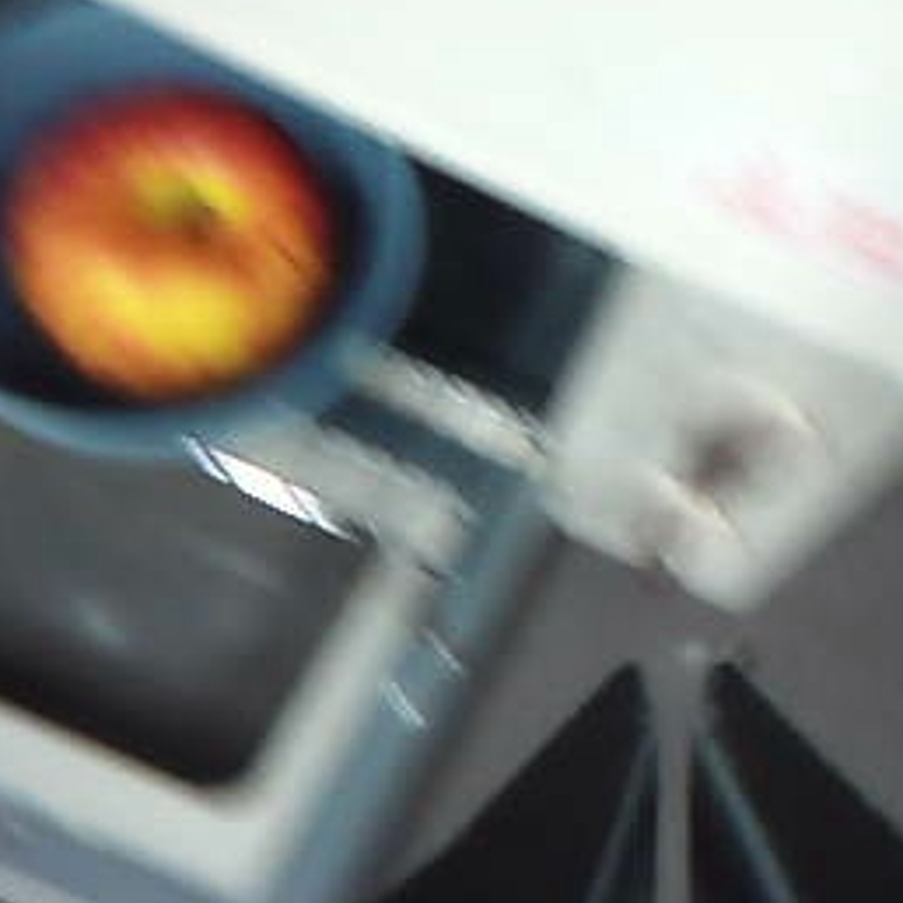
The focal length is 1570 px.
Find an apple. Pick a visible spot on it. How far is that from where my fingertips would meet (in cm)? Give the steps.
Where the fingertips would meet: pixel (684, 701), depth ≈ 13.4 cm
Apple: pixel (162, 208), depth ≈ 35.9 cm
Forward = object depth - fingertip depth = 35.9 - 13.4 = 22.5 cm
Right of the fingertips ≈ -11.9 cm
Down from the fingertips ≈ -6.9 cm
Distance = sqrt(forward^2 + right^2 + down^2) = sqrt(22.5^2 + (-11.9)^2 + (-6.9)^2) = 26.4 cm
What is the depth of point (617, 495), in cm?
44.0
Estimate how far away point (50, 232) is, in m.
0.35
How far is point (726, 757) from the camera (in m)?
0.11
